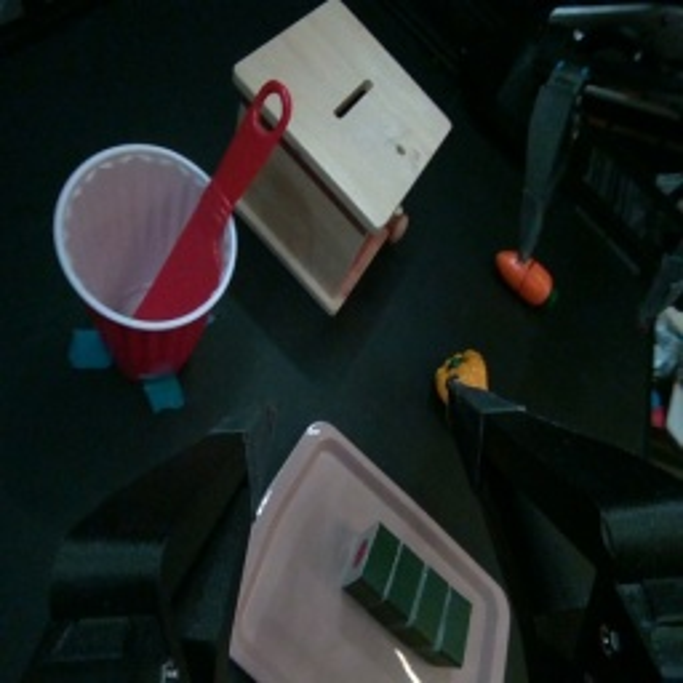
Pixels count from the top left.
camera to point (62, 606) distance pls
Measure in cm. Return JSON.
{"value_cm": 6.9}
